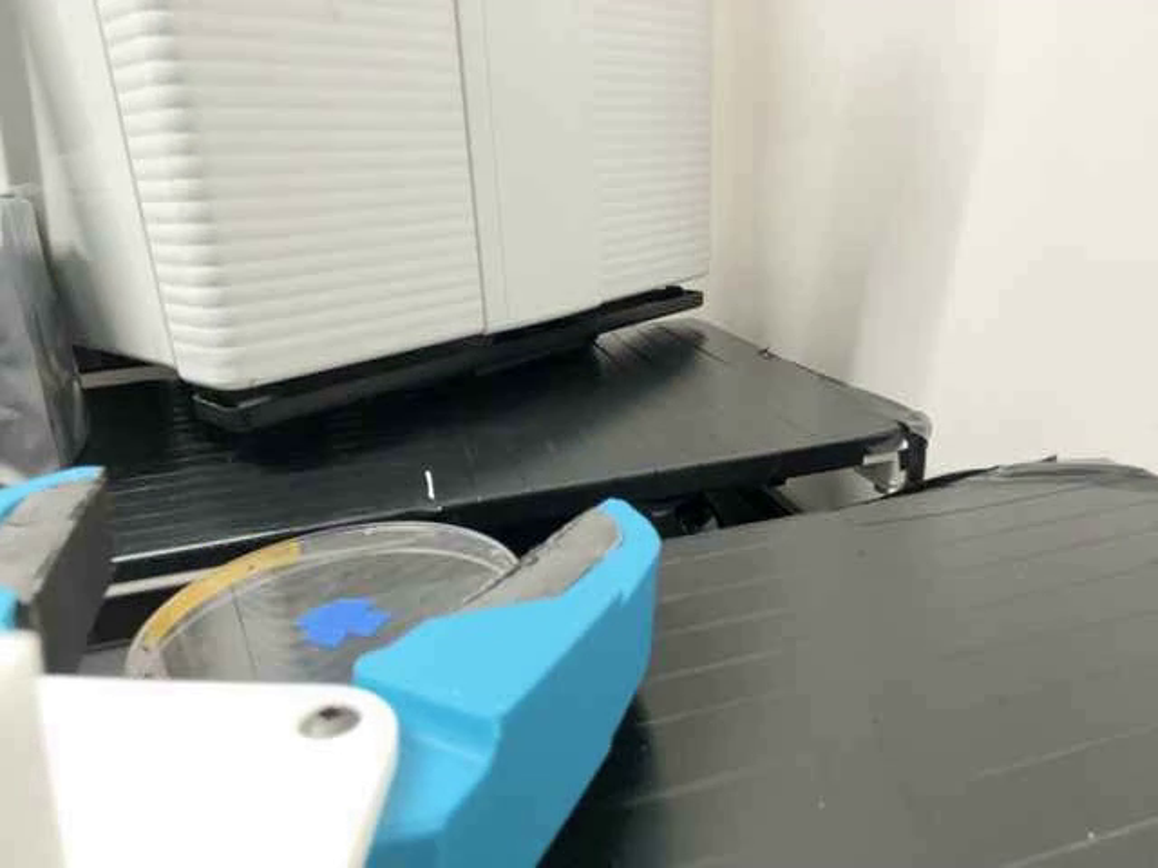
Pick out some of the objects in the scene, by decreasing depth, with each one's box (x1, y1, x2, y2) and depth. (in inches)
1. clear plastic bag: [0, 195, 87, 485]; 12.1 in
2. white ribbed appliance: [22, 0, 711, 391]; 11.3 in

